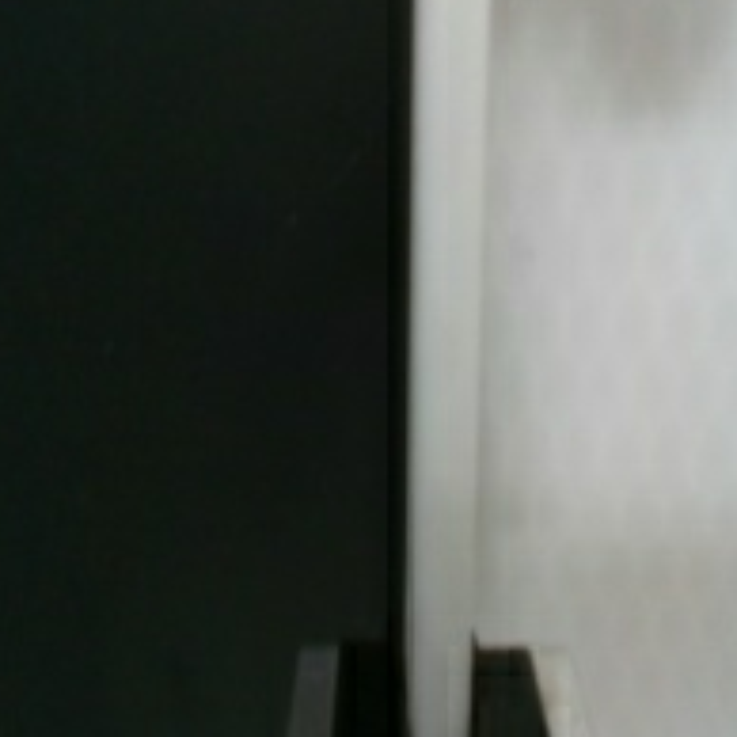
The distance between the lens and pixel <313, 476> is 10.9 cm.
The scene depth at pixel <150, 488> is 11.2 cm.
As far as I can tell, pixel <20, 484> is 11.5 cm from the camera.
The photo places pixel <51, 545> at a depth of 11.7 cm.
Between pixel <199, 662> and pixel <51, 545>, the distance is 3.0 cm.
